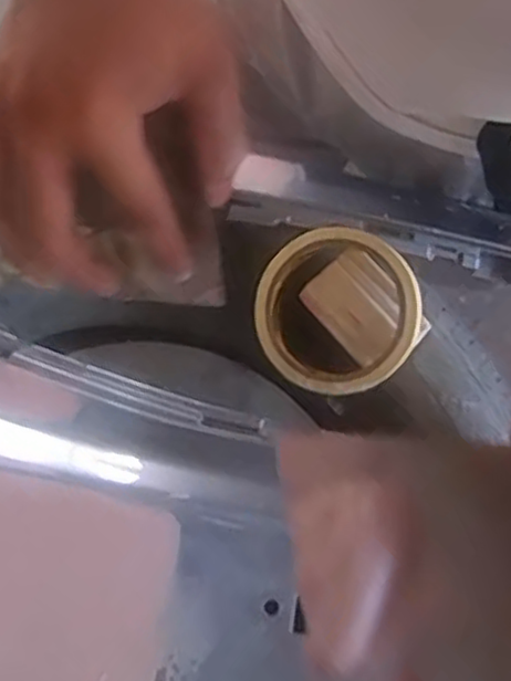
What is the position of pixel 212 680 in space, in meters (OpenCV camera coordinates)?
(-0.021, 0.164, 0.384)

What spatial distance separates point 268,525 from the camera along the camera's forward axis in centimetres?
39.1

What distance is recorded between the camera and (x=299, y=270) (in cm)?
46.8

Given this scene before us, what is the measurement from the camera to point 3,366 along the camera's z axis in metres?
0.41

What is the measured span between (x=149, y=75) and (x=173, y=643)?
265mm

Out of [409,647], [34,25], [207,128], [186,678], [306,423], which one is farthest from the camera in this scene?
[306,423]

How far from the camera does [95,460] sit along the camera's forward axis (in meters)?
0.40

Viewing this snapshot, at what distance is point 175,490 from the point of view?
39.7 centimetres

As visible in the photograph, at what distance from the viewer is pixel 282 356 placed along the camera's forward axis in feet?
1.51

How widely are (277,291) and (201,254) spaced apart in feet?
0.42

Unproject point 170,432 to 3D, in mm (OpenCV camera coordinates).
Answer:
(-45, 49, 414)

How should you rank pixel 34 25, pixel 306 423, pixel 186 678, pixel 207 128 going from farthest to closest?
pixel 306 423
pixel 186 678
pixel 207 128
pixel 34 25

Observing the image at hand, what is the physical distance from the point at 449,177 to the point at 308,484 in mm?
356

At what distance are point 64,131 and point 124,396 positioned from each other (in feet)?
0.58

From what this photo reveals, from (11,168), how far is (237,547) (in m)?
0.21

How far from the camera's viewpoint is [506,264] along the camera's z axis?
20.31 inches

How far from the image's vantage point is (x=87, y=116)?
10.96 inches

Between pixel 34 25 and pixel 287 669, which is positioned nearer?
pixel 34 25

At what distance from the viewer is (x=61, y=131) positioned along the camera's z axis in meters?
0.28

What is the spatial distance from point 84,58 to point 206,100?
0.174 ft

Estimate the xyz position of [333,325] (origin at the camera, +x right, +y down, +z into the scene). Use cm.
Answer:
(4.9, -1.0, 48.0)

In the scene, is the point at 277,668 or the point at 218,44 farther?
the point at 277,668

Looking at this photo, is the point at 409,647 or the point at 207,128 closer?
the point at 409,647
